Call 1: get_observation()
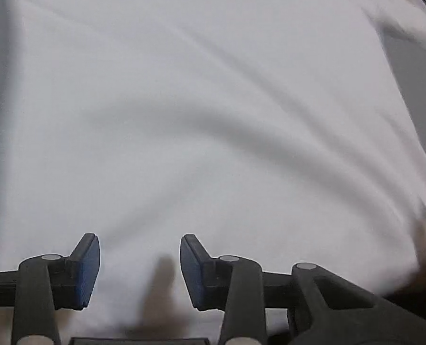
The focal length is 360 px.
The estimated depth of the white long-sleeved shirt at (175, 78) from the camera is 253mm.
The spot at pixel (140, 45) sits 253mm from the camera.
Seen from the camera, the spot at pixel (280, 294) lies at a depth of 100mm.
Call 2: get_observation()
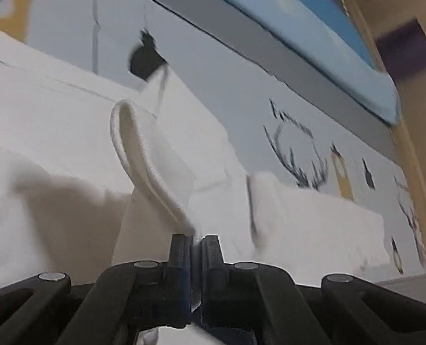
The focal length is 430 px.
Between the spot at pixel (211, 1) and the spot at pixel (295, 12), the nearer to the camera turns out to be the spot at pixel (211, 1).
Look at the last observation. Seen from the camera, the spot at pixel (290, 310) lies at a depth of 83mm.
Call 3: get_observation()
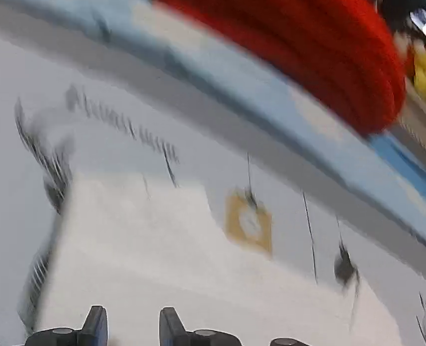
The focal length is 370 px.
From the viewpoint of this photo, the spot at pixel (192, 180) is 360mm away.
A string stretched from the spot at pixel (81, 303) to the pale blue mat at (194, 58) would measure 389mm.
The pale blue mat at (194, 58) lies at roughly 511mm from the camera.
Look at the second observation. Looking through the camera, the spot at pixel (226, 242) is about 392mm away.
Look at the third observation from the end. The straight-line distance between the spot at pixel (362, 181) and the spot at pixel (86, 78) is 249mm.
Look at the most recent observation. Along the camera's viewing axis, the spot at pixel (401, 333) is 437mm out.
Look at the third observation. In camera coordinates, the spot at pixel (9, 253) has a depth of 206mm.
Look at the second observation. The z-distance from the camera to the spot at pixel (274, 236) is 467mm.
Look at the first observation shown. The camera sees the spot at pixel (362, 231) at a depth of 284mm.
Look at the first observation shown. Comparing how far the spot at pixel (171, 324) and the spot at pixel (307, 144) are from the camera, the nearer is the spot at pixel (171, 324).
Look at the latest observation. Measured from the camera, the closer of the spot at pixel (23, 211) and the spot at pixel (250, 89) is the spot at pixel (23, 211).
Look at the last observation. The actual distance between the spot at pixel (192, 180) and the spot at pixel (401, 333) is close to 367mm.
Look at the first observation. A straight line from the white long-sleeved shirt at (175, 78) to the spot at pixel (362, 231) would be 199mm long.
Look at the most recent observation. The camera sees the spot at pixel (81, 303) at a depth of 215mm.
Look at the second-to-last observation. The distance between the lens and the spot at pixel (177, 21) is 468mm.
